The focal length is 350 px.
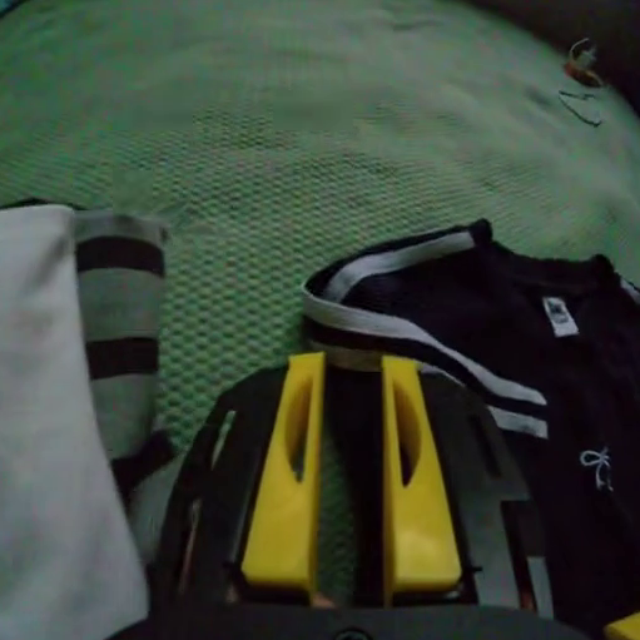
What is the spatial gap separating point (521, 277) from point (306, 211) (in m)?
0.236

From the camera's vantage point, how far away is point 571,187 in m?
0.512

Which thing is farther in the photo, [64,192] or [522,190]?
[522,190]

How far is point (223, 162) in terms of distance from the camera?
33.8 cm

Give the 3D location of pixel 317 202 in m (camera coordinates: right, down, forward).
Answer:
(-0.004, -0.116, 0.342)

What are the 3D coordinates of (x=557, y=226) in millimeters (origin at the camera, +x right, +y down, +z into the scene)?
(342, -151, 439)

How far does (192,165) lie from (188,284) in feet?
0.450

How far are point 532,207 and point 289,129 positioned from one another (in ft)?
1.131

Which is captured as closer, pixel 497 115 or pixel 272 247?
pixel 272 247

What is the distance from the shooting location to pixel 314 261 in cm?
31.3

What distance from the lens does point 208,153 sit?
1.114 feet

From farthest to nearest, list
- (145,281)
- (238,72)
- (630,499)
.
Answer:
(238,72) → (630,499) → (145,281)

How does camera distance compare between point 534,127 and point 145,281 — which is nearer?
point 145,281

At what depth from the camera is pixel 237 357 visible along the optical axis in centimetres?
26.3

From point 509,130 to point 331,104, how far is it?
34.4cm

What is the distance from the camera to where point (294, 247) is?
314 mm

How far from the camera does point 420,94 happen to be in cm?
49.8

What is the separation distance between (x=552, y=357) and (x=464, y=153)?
1.017 ft

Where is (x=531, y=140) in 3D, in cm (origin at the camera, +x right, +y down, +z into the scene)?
(37.9, -35.1, 54.7)

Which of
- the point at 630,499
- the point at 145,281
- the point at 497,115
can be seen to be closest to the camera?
the point at 145,281

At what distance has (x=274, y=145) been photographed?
36.3 centimetres

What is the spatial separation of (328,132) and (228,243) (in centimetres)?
20.0

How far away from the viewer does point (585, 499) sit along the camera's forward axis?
256mm
